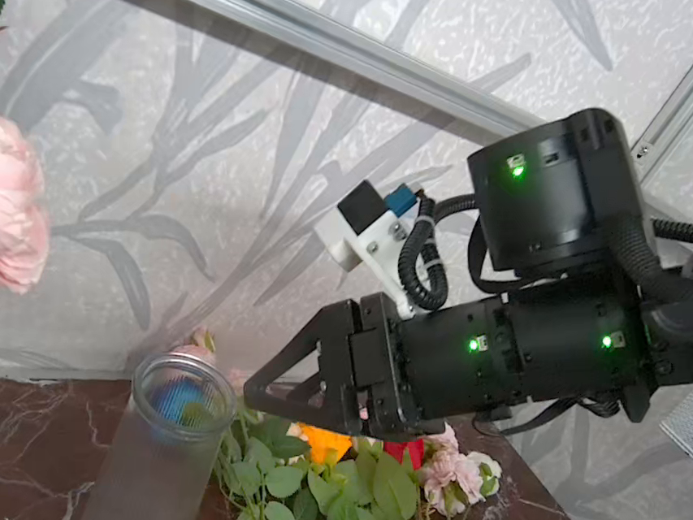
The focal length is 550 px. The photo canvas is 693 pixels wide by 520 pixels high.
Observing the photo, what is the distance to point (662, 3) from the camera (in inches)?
28.33

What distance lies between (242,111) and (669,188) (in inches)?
23.97

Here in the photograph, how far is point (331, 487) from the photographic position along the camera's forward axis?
0.575 metres

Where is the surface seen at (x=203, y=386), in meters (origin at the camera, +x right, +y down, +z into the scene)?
(-0.096, 0.079, 0.349)

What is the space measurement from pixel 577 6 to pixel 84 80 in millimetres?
525

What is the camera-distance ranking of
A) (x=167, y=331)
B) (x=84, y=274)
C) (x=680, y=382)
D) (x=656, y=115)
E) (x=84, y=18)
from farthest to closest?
(x=656, y=115) → (x=167, y=331) → (x=84, y=274) → (x=84, y=18) → (x=680, y=382)

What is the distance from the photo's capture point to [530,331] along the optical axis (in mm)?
280

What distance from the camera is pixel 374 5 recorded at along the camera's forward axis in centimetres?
54.6

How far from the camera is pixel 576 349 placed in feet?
0.896

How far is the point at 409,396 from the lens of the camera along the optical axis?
0.289 m

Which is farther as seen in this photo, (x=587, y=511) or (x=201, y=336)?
(x=587, y=511)

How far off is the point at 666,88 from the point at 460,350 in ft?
2.205

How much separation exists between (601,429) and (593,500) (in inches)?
3.83

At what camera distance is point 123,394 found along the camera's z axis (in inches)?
22.12

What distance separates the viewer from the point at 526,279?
29.4cm

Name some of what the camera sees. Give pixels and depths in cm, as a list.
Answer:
- loose flowers [343, 504]: 55.5 cm

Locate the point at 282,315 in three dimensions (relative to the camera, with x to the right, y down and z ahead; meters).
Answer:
(-0.087, 0.070, 0.702)

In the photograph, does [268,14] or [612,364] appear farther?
[268,14]
